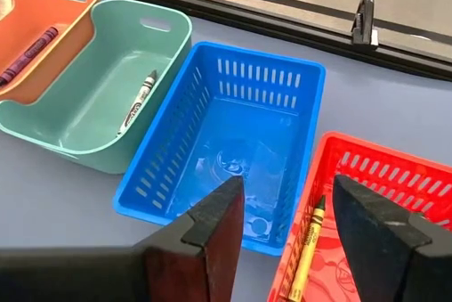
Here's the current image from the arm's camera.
Operator: Which side of the red tray located at x=407, y=195 do I nudge, left or right, so it ends up closer to the middle of the image?
A) left
B) right
Robot: B)
Operator: Going to the yellow crayon located at x=308, y=247 after the purple crayon located at x=25, y=57, would the gripper head right or left?
A) left
B) right
Robot: B)
Operator: If the photo were read like a map with north at the top, which of the yellow crayon located at x=308, y=247 or the purple crayon located at x=25, y=57 would be further south?
A) the purple crayon
B) the yellow crayon
Robot: B)
